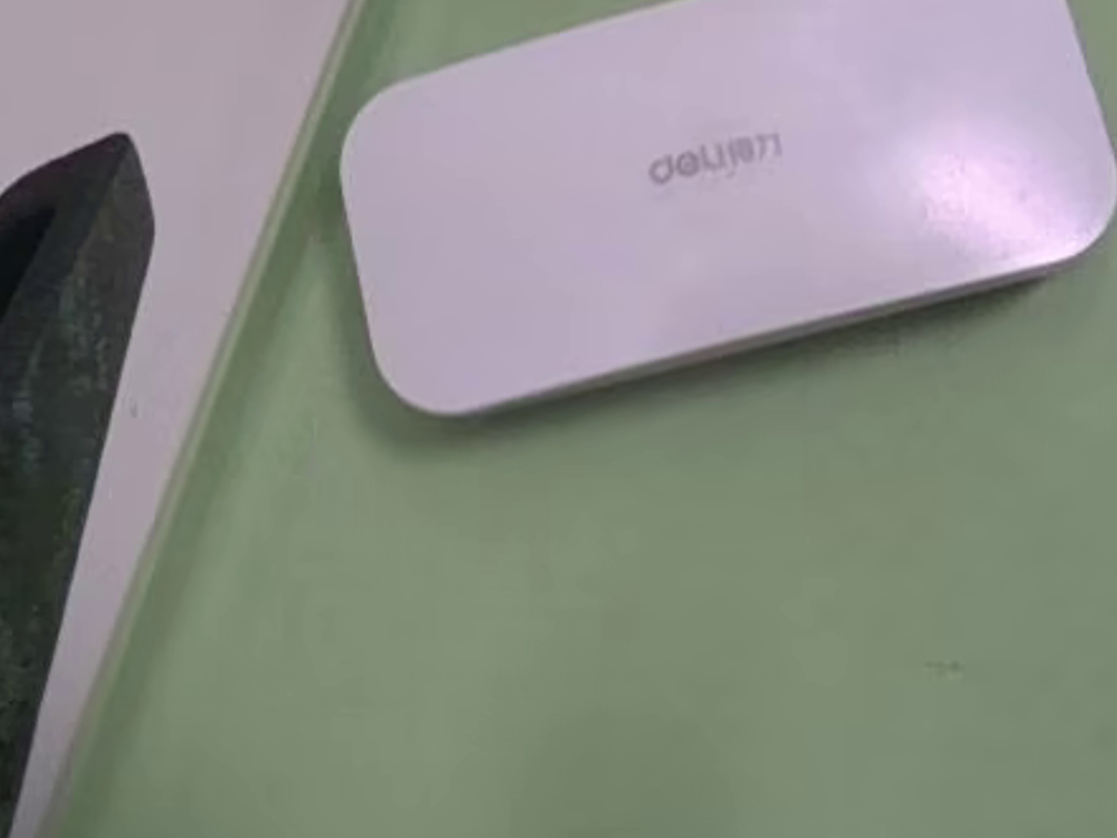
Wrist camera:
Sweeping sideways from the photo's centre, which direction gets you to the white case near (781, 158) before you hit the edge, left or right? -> right
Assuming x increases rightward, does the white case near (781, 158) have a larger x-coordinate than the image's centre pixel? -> yes
